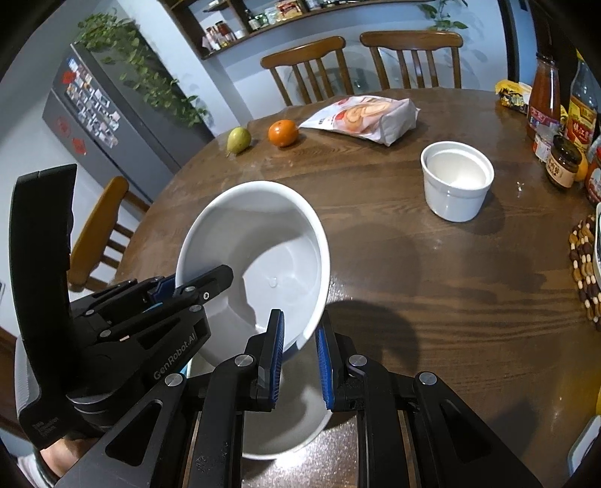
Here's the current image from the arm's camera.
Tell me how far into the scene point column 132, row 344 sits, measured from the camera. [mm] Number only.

75

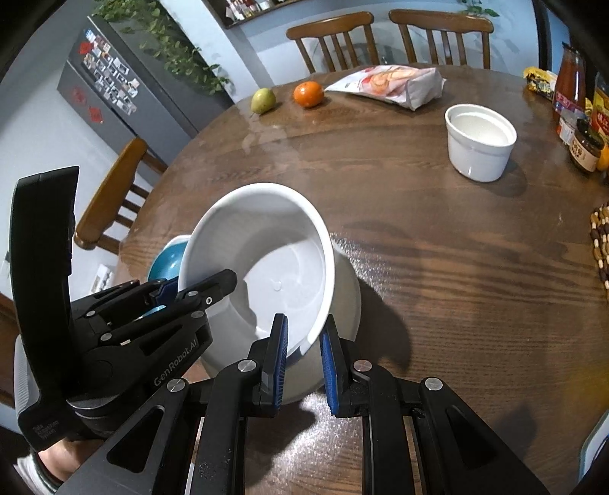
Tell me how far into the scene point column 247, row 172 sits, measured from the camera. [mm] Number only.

360

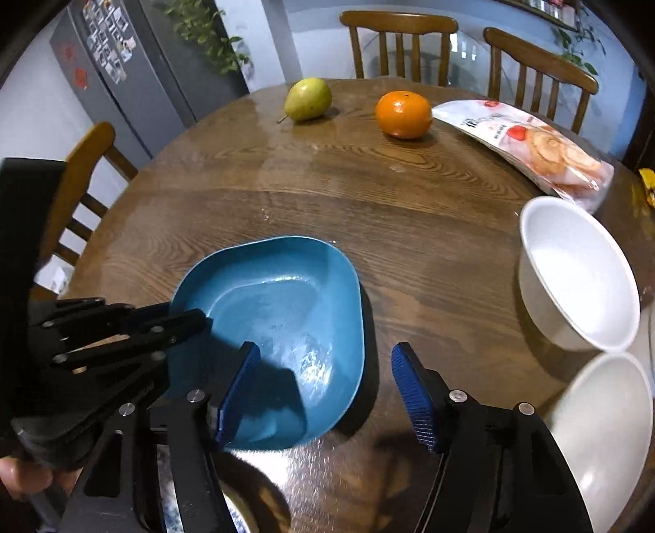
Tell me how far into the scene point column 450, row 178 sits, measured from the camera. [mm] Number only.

197

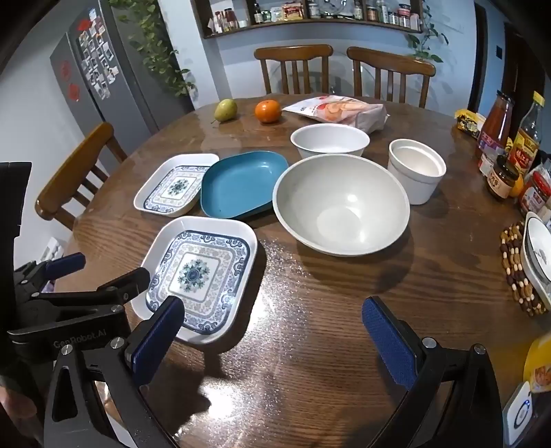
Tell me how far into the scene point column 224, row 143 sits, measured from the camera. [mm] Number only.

411

